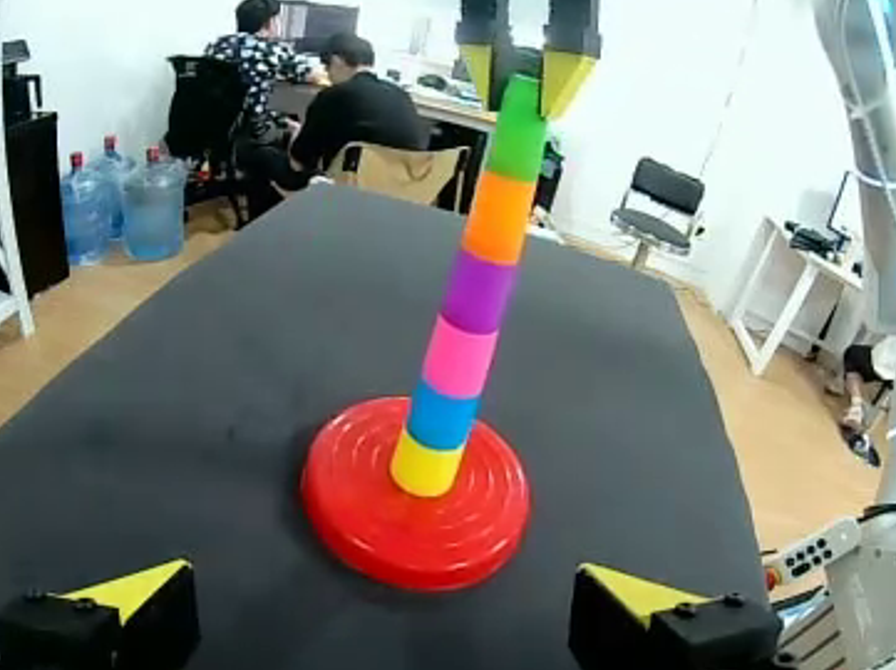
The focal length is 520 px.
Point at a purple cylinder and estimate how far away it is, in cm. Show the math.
Location: (482, 284)
Opposite edges: (466, 331), (487, 262)
Size in the image = sqrt((487 - 466)^2 + (331 - 262)^2) = 72 px
True size: about 4.1 cm
Depth = focal length * true size / size in the image = 520 * 4.1 / 72 = 29.6 cm
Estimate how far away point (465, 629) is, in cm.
30.7
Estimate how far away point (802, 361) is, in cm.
233.5
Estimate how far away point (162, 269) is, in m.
1.946
